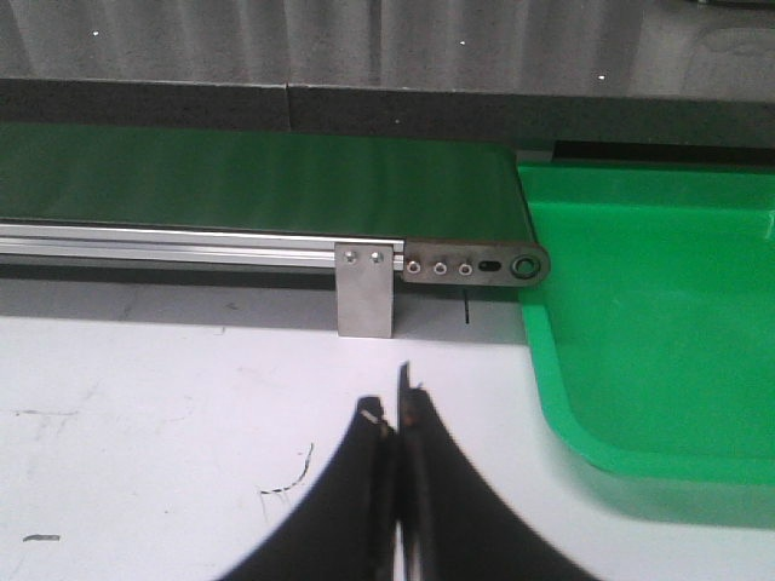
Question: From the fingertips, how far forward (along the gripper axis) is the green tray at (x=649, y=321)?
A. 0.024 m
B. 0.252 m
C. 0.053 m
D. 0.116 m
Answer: B

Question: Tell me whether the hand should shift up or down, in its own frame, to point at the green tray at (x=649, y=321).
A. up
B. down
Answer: B

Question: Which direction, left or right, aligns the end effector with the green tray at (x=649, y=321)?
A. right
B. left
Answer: A

